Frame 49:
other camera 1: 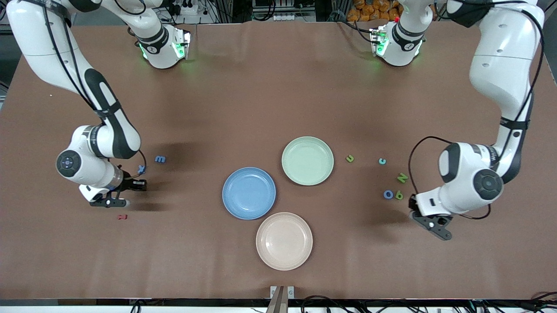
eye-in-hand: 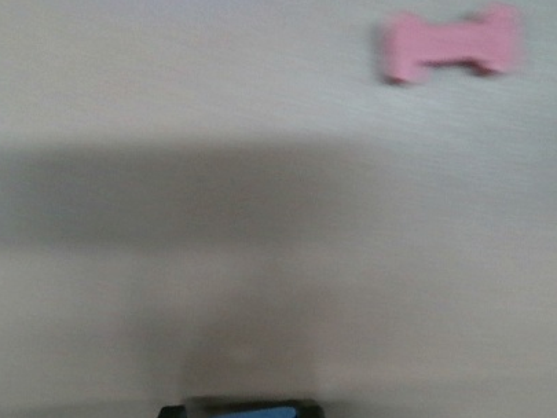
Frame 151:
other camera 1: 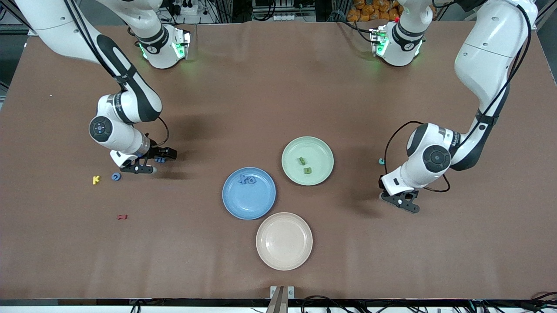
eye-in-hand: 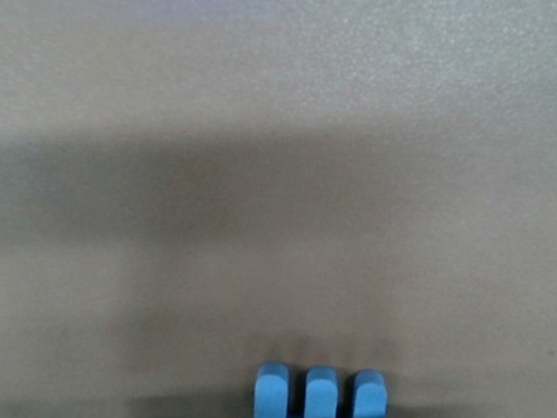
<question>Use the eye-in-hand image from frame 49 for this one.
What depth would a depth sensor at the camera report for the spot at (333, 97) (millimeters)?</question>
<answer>143 mm from the camera.</answer>
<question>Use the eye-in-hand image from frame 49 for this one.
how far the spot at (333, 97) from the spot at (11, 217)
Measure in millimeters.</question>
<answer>It comes to 96 mm.</answer>
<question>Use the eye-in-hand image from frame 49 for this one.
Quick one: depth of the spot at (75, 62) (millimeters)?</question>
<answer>It's roughly 145 mm from the lens.</answer>
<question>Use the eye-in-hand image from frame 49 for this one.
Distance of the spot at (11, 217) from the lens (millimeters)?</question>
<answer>It's 149 mm away.</answer>
